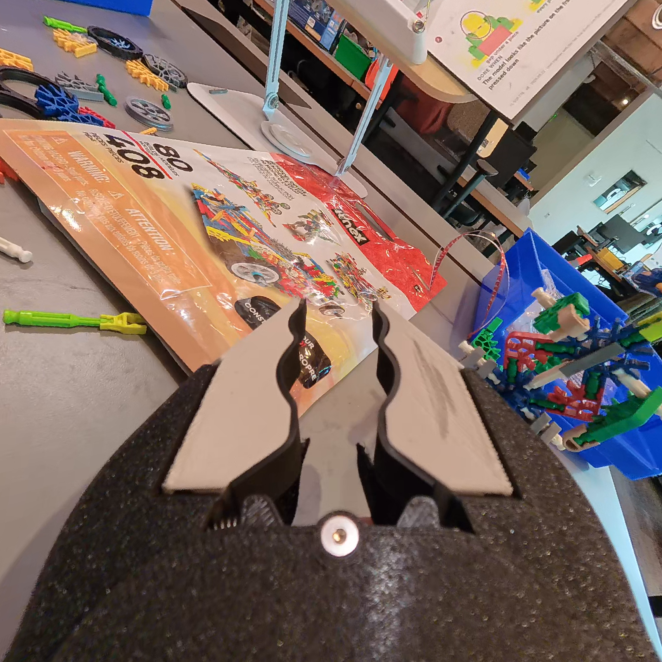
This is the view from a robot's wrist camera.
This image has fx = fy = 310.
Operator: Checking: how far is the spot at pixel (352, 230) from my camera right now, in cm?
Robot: 36.6 cm.
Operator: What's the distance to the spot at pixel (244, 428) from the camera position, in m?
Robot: 0.075 m, roughly.
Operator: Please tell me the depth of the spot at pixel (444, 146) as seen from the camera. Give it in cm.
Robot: It's about 174.4 cm away.
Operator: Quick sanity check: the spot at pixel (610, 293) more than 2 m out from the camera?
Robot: yes
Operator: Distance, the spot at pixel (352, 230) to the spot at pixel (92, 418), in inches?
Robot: About 12.0 in.
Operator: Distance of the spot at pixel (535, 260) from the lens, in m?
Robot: The spot at pixel (535, 260) sits about 0.339 m away.
